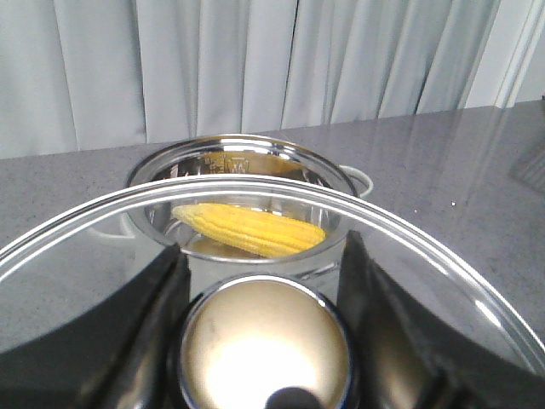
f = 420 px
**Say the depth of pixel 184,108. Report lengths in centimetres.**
76.7 cm.

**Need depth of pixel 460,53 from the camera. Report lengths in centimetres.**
101.5 cm.

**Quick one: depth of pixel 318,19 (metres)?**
0.797 m.

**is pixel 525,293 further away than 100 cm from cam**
No.

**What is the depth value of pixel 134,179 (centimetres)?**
42.7 cm.

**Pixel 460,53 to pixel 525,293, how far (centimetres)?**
68.1 cm.

